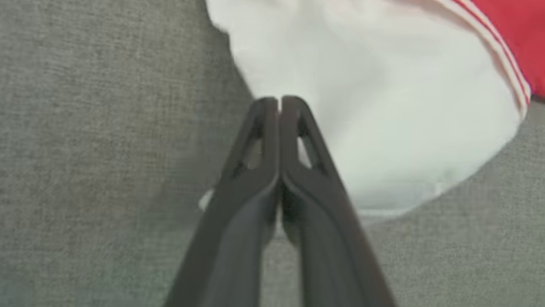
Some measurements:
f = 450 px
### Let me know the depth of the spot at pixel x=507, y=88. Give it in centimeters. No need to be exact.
Depth: 16 centimeters.

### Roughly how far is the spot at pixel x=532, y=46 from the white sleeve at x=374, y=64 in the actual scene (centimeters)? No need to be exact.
I get 11 centimeters.

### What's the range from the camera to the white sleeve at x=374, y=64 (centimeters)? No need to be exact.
It's about 14 centimeters away.

